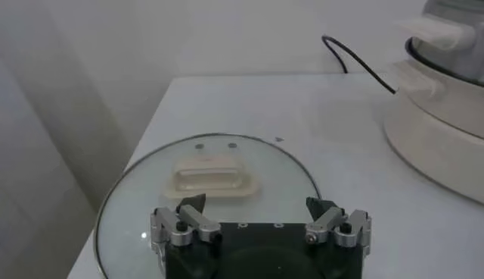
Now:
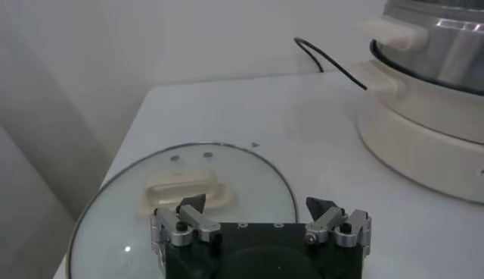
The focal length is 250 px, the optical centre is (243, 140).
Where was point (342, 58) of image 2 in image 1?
[368, 60]
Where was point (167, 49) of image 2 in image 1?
[194, 41]
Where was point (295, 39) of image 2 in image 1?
[323, 36]
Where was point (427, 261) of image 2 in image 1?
[458, 267]
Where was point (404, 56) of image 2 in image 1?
[445, 56]
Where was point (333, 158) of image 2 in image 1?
[358, 157]
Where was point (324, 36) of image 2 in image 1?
[353, 36]
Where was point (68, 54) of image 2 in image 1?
[98, 41]
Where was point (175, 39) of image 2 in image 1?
[203, 31]
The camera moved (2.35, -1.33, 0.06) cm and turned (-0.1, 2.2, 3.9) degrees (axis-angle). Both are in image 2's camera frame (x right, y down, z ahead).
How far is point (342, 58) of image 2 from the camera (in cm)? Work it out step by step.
Match in image 1: (368, 60)
Lens distortion: small
Corrected for the turn = (368, 60) rotated by (0.1, -2.2, -3.9) degrees = (351, 53)
Shift in x = 351 − 342 = 9 px, too small to triangulate
Depth by eye ≈ 61.4 cm
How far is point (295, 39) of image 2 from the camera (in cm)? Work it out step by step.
Match in image 1: (323, 36)
Lens distortion: small
Corrected for the turn = (323, 36) rotated by (0.1, -2.2, -3.9) degrees = (305, 32)
Shift in x = 305 − 295 = 10 px
Pixels from centre = 305 − 243 = 62 px
Depth = (focal length × move right − pixels from centre × move ahead) / shift = (250 × 2.35 − 62 × 0.06) / 10 = (587.5 − 3.72) / 10 = 583.78 / 10 = 58.4 cm
